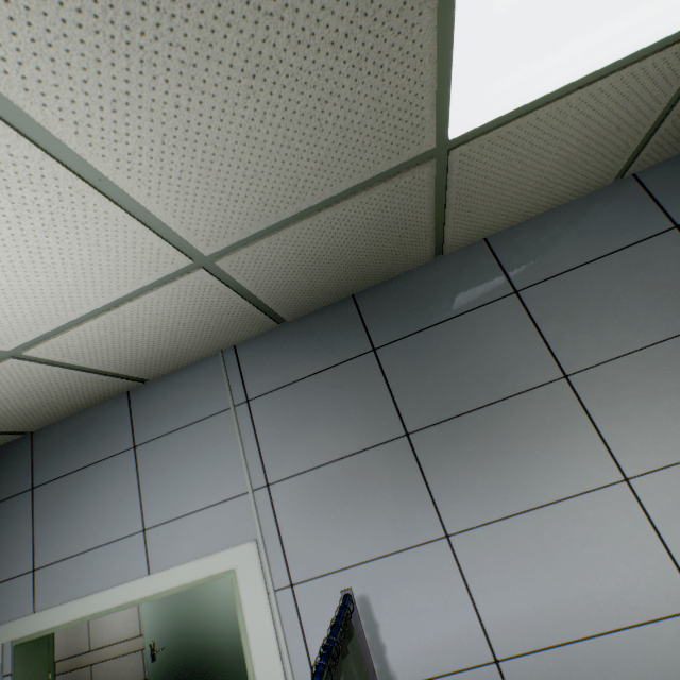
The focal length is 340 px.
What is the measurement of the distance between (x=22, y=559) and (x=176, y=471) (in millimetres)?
1183

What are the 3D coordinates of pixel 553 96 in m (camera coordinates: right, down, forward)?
(0.74, -0.85, 1.19)

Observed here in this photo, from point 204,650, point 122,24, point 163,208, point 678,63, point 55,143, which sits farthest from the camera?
point 204,650

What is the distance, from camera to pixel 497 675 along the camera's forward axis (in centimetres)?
142

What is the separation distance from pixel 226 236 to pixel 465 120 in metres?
0.93

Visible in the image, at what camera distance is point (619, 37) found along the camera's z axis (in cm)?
105

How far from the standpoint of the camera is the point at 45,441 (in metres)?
2.34

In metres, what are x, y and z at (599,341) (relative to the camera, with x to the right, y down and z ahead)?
(1.26, 0.01, 1.65)

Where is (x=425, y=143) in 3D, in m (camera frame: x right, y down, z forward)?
(0.30, -0.68, 1.18)

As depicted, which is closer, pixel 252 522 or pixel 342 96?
pixel 342 96

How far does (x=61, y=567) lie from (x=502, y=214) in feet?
10.7

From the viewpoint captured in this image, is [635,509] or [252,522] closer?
[635,509]

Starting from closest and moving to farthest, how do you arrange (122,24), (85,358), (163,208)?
(122,24) → (163,208) → (85,358)

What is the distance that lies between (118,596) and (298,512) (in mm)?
1150

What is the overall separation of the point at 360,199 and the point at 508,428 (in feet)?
4.15

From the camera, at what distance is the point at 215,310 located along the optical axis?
1721 mm

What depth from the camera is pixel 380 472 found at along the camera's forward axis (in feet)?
5.71

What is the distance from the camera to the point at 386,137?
3.63 ft

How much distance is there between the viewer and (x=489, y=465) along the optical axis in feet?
5.33

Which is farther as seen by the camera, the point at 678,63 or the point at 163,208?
the point at 678,63

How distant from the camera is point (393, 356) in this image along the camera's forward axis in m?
1.88

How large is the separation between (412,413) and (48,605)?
2424mm

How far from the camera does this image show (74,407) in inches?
88.3
